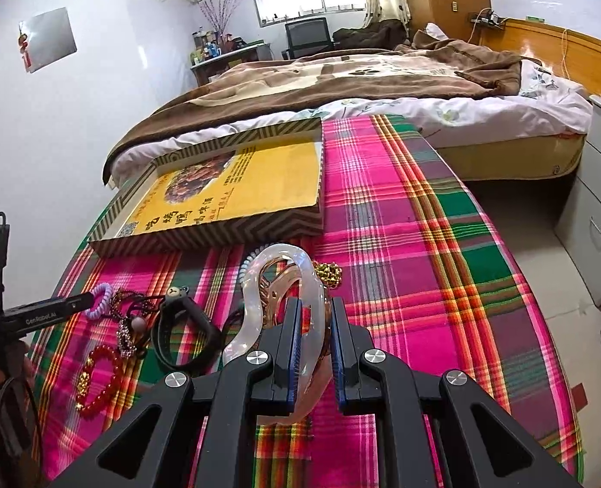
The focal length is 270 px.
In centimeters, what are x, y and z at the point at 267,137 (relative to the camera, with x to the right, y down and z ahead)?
(-5.5, -17.2, 40.4)

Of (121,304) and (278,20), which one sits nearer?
(121,304)

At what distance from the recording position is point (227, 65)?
7.262 ft

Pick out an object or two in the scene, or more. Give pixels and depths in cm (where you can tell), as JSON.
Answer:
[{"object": "blue coil bracelet", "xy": [245, 267]}, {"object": "clear hair clip", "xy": [282, 290]}, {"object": "tabletop", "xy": [422, 251], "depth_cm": 20.3}, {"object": "box", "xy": [237, 191], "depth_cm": 32.4}]

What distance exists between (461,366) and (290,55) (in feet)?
9.32

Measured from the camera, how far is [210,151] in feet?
1.40

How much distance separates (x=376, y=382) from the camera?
0.221ft

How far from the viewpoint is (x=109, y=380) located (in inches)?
6.71

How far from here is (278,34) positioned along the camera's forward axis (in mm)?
2150

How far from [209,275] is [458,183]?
0.915 feet

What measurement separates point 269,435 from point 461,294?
6.43 inches

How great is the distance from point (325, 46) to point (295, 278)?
9.268 feet

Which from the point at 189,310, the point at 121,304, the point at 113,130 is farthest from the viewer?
the point at 113,130

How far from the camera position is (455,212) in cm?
22.4

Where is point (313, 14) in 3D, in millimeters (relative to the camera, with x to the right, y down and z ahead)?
(98, -2380, 1991)

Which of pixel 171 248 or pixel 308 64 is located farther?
pixel 308 64

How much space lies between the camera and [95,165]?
3.973ft

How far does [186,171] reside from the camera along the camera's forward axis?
1.388 ft
